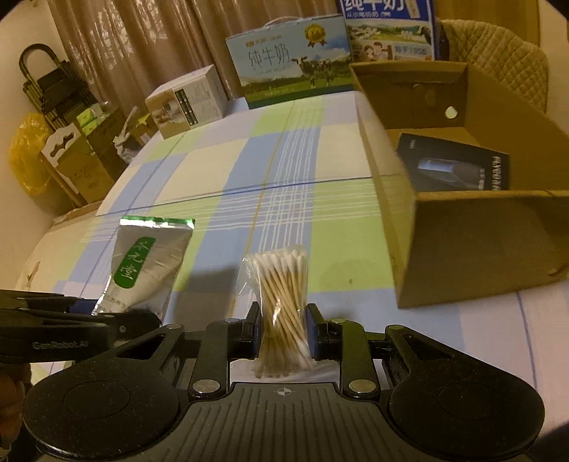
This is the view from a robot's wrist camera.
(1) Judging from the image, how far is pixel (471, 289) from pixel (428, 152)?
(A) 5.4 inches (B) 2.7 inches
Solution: A
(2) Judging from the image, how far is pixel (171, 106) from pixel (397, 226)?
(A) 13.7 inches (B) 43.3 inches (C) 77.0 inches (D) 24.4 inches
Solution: D
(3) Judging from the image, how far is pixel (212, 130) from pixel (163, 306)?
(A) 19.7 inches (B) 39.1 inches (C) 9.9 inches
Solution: A
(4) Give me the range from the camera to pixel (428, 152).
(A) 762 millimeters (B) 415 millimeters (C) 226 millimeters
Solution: C
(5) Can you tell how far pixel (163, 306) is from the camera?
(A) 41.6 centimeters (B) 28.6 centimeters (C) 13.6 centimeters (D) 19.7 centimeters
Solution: D
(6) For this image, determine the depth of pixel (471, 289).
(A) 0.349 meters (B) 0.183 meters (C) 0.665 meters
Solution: B
